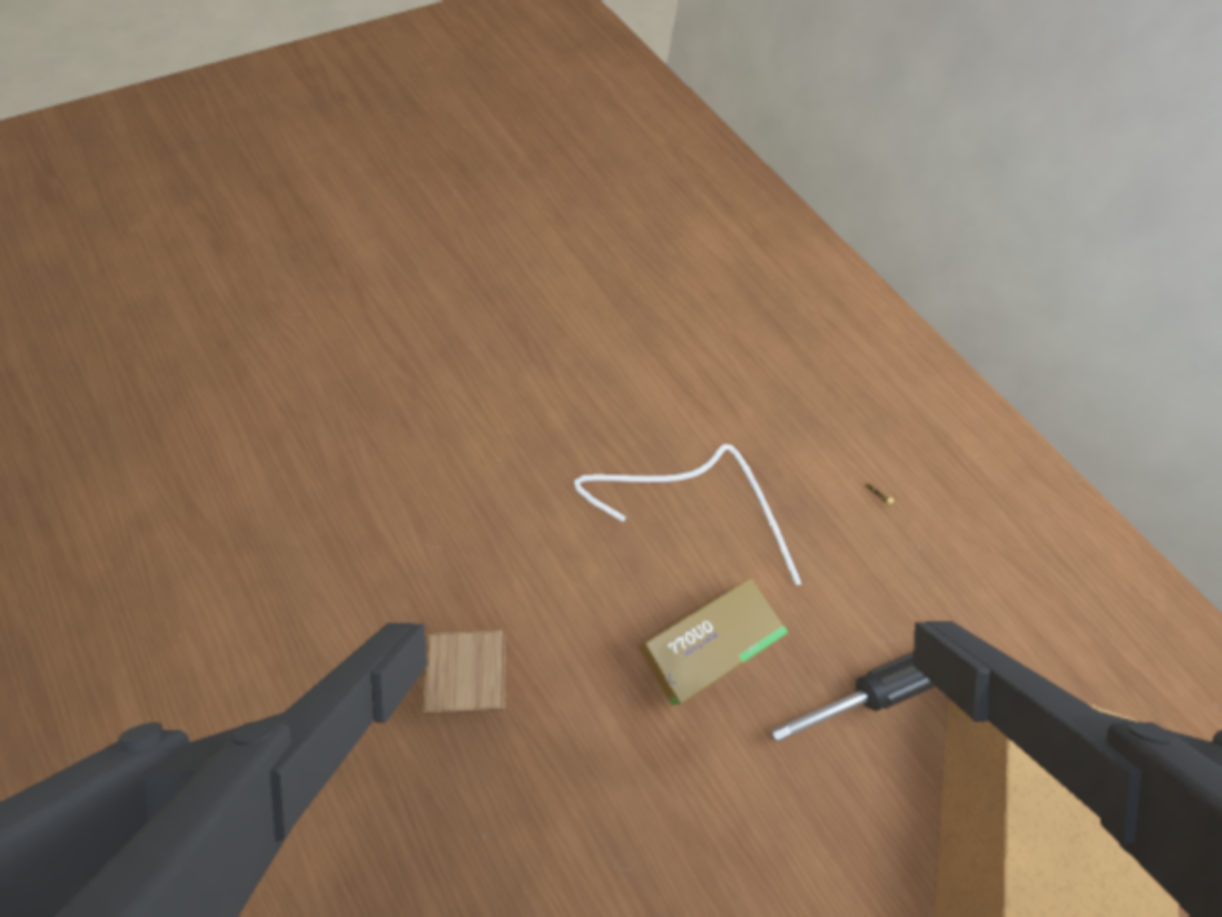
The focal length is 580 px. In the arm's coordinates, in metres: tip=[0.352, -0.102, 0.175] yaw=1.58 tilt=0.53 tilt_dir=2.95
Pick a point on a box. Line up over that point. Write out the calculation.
Box: pixel (713, 642)
Spot straight below the gripper: (589, 690)
Error right in the picture ≈ 0.071 m
Error up in the picture ≈ 0.025 m
Picture right, in the arm's axes = (cos(yaw), sin(yaw)) = (cos(1.58), sin(1.58)) = (-0.009, 1.000)
Picture up, in the arm's axes = (-sin(yaw), cos(yaw)) = (-1.000, -0.009)
Move = error right × picture right + error up × picture up = 0.071 × (-0.009, 1.000) + 0.025 × (-1.000, -0.009) = (-0.026, 0.071) m
New position = tip + move = (0.352, -0.102) + (-0.026, 0.071) = (0.326, -0.031) m
Length of the move = √((-0.026)² + 0.071²) = 0.076 m
Lined up before the move (within 0.02 m)? 0.076 ≥ 0.02, so no
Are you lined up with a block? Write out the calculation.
Block: pixel (464, 671)
Spot straight below the gripper: (589, 690)
Error right in the picture ≈ -0.069 m
Error up in the picture ≈ 0.009 m
Picture right, in the arm's axes = (cos(yaw), sin(yaw)) = (cos(1.58), sin(1.58)) = (-0.009, 1.000)
Picture up, in the arm's axes = (-sin(yaw), cos(yaw)) = (-1.000, -0.009)
Move = error right × picture right + error up × picture up = -0.069 × (-0.009, 1.000) + 0.009 × (-1.000, -0.009) = (-0.008, -0.069) m
New position = tip + move = (0.352, -0.102) + (-0.008, -0.069) = (0.344, -0.171) m
Length of the move = √((-0.008)² + (-0.069)²) = 0.069 m
Lined up (within 0.02 m)? 0.069 ≥ 0.02, so no
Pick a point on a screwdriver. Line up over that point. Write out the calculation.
Screwdriver: pixel (867, 694)
Spot straight below the gripper: (589, 690)
Error right in the picture ≈ 0.166 m
Error up in the picture ≈ -0.003 m
Picture right, in the arm's axes = (cos(yaw), sin(yaw)) = (cos(1.58), sin(1.58)) = (-0.009, 1.000)
Picture up, in the arm's axes = (-sin(yaw), cos(yaw)) = (-1.000, -0.009)
Move = error right × picture right + error up × picture up = 0.166 × (-0.009, 1.000) + (-0.003) × (-1.000, -0.009) = (0.002, 0.166) m
New position = tip + move = (0.352, -0.102) + (0.002, 0.166) = (0.354, 0.064) m
Length of the move = √(0.002² + 0.166²) = 0.166 m
Lined up before the move (within 0.02 m)? 0.166 ≥ 0.02, so no
